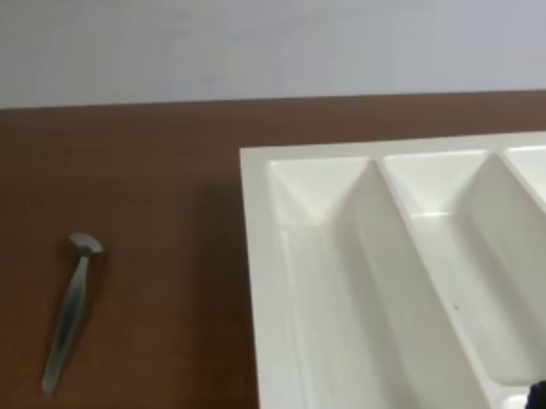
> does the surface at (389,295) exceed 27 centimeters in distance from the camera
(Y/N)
Y
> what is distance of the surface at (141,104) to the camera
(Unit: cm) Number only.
61.4
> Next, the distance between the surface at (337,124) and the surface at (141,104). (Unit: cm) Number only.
20.3
